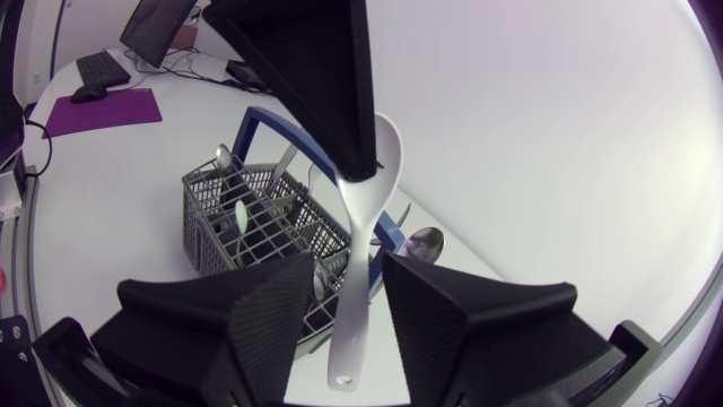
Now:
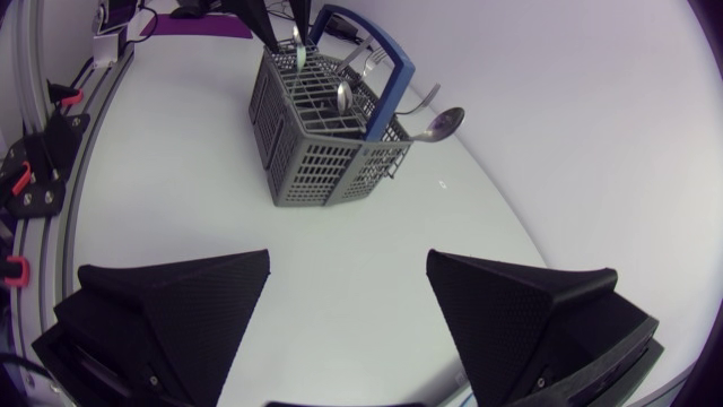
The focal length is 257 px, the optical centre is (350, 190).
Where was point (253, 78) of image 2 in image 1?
[175, 189]
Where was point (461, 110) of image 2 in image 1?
[438, 232]
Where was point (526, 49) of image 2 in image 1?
[460, 81]
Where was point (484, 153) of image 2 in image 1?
[428, 196]
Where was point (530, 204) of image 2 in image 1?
[484, 236]
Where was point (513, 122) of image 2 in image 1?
[454, 161]
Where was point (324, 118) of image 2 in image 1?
hidden
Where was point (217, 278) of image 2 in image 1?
on the gripper
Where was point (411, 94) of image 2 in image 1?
hidden
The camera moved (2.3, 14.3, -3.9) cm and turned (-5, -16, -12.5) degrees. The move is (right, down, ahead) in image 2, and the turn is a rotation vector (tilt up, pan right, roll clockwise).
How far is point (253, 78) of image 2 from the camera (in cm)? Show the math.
Match in image 1: (175, 189)
Lens distortion: too large to triangulate
Estimated depth ≈ 47.6 cm
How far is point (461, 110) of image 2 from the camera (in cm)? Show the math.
Match in image 1: (438, 232)
Lens distortion: too large to triangulate
Estimated depth ≈ 26.8 cm
